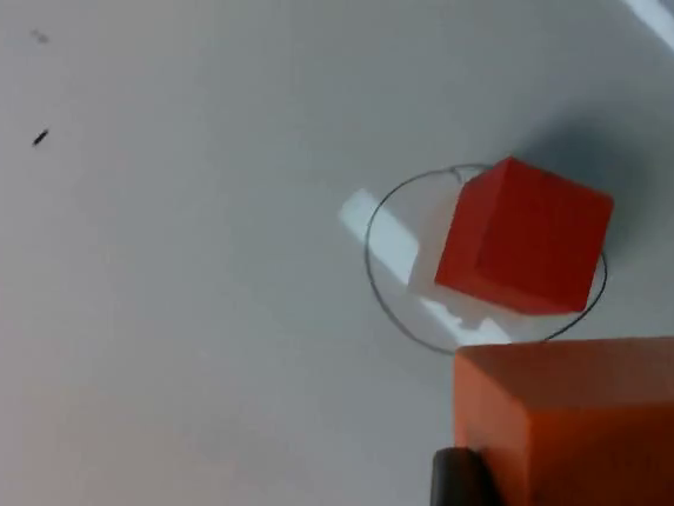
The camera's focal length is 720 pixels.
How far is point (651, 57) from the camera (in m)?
0.374
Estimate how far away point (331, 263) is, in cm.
32.7
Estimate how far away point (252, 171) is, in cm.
32.5
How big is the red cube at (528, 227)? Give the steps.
True size ≈ 6.2 cm
Edges: (505, 306), (546, 172)
Size in pixels = √((546 - 505)² + (306 - 172)²) = 140 px
